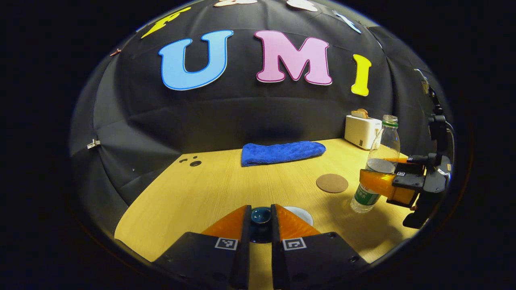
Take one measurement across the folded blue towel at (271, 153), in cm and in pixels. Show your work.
Actual span ≈ 34.8 cm
Edge pixels: (241, 155), (325, 151)
Span in the image = sqrt((325 - 241)^2 + (155 - 151)^2) = 84 px
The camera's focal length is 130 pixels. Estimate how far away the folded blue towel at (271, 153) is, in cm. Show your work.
Distance = focal length * actual span / span in the image = 130 * 34.8 / 84 = 53.9 cm
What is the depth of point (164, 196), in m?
0.281
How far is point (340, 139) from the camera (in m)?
0.667
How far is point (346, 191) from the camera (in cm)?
26.8
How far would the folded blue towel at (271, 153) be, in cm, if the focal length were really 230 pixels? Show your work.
Distance = focal length * actual span / span in the image = 230 * 34.8 / 84 = 95.3 cm
